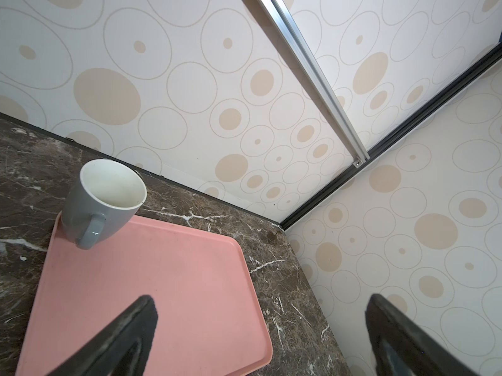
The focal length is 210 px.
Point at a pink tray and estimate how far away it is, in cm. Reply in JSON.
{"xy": [181, 264], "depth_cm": 40.5}
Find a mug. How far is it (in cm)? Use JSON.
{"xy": [108, 193], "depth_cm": 30.9}
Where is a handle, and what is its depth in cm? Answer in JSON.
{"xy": [89, 238], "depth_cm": 23.8}
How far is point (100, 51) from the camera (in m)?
0.354
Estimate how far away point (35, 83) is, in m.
0.349
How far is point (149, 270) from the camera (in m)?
0.350
